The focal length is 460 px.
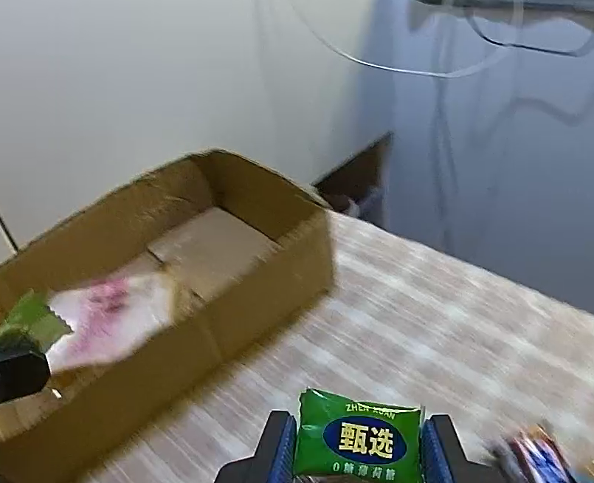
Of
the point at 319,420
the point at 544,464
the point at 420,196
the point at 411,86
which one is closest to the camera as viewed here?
the point at 319,420

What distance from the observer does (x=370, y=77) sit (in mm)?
699

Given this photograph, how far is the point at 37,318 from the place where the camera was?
14.6 centimetres

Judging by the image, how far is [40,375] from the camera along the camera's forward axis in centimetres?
14.6

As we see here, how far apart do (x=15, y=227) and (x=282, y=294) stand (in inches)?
10.66

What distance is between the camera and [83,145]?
39.6 cm

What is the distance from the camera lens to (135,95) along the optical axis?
42.1cm

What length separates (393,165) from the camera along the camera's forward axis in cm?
84.4

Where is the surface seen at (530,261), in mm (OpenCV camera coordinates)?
(407, 26, 727)

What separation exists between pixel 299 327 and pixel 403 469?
0.613 feet

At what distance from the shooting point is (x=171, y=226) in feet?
1.29

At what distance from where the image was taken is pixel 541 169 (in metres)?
0.63

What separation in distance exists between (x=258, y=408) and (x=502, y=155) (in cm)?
59.8

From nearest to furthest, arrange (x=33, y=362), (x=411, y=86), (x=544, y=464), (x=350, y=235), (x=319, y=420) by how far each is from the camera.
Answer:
(x=319, y=420) → (x=33, y=362) → (x=544, y=464) → (x=350, y=235) → (x=411, y=86)

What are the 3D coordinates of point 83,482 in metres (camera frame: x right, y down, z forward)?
(-0.130, 0.133, 0.218)

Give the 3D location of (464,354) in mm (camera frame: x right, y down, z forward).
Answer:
(100, 67, 254)

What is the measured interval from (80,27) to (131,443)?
34.5 centimetres

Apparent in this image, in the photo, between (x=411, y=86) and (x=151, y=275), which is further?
(x=411, y=86)

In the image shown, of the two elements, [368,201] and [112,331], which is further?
[368,201]

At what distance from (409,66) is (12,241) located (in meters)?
0.63

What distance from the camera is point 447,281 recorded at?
0.30 metres

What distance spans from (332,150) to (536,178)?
1.061 ft
